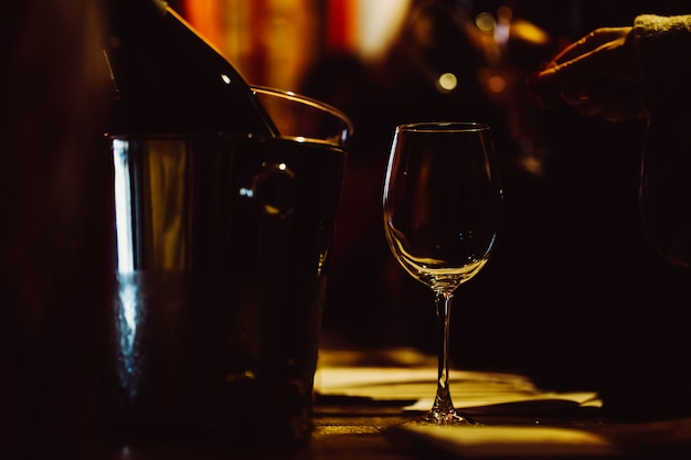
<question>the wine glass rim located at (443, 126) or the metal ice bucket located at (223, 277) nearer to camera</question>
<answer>the metal ice bucket</answer>
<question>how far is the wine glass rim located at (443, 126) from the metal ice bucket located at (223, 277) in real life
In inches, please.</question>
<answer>approximately 8.9 in</answer>
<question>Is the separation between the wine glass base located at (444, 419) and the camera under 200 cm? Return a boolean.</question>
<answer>true</answer>
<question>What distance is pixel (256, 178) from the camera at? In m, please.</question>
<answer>approximately 0.754 m</answer>
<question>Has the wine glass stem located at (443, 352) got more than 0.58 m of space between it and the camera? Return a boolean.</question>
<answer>true</answer>
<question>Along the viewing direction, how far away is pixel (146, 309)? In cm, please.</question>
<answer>approximately 76.6 cm</answer>
